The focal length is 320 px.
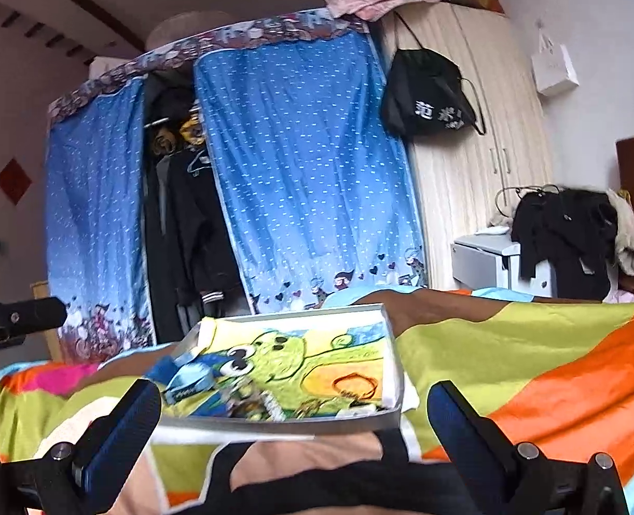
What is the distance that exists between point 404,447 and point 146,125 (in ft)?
4.446

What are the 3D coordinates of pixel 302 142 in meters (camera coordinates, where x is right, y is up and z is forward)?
(-0.047, 0.411, 1.085)

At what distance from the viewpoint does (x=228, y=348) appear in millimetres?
526

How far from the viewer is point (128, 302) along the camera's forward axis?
3.622 feet

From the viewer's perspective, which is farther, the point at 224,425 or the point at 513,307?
the point at 513,307

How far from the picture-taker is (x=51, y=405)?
1.343ft

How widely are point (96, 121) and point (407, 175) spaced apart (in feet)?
4.334

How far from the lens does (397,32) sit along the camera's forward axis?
1013mm

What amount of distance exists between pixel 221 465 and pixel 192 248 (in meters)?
0.951

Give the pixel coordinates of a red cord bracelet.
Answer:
[354,386]

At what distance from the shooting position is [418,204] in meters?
1.119

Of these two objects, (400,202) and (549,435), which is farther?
(400,202)

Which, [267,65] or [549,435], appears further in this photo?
[267,65]

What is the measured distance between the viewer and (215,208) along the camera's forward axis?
1.149 metres

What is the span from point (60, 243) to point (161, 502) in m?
1.381

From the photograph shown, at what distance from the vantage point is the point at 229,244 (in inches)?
46.23

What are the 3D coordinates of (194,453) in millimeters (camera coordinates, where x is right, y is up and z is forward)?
(-147, -236, 313)

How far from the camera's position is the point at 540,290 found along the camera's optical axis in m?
0.714
